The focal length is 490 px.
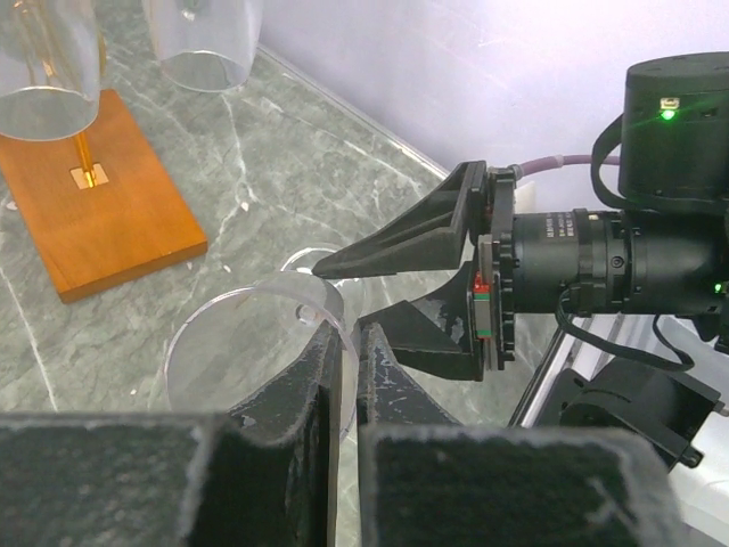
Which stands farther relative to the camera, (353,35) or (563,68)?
(353,35)

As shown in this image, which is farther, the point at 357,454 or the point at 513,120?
the point at 513,120

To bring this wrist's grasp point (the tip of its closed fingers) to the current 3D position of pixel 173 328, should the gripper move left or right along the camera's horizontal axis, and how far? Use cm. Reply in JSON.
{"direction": "left", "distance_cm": 15.2}

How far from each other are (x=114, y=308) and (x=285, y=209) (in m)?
0.18

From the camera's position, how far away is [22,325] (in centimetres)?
37.3

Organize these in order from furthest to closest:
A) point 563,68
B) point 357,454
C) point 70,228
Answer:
point 563,68 → point 70,228 → point 357,454

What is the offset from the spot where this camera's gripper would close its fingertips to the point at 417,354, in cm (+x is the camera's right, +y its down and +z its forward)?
(3.2, 2.6, 11.8)

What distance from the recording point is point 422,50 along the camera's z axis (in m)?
0.56

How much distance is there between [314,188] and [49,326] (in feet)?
0.89

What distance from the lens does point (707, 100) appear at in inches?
6.81

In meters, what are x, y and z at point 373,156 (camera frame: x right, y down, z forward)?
(0.010, -0.136, 0.572)

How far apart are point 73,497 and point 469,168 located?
293 mm

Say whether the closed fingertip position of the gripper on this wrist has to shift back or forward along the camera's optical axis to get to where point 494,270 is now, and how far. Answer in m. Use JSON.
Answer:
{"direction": "forward", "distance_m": 0.087}

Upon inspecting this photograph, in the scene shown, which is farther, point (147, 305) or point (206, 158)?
point (206, 158)

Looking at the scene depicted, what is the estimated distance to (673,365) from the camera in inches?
12.11

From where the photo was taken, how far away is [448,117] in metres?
0.59

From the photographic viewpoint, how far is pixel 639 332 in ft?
1.69

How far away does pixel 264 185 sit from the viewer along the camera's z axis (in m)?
0.51

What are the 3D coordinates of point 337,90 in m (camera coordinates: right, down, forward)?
(-0.036, -0.248, 0.667)

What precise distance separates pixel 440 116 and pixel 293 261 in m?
0.28

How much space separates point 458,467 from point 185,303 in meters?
0.41

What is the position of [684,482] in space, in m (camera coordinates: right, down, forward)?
(0.179, 0.117, 0.267)

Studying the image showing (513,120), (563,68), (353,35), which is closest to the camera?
(563,68)

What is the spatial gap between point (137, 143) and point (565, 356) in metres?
0.46

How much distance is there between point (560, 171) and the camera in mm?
550

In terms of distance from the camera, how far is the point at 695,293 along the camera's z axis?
0.682 feet

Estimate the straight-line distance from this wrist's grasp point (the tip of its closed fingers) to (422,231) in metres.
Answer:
0.12
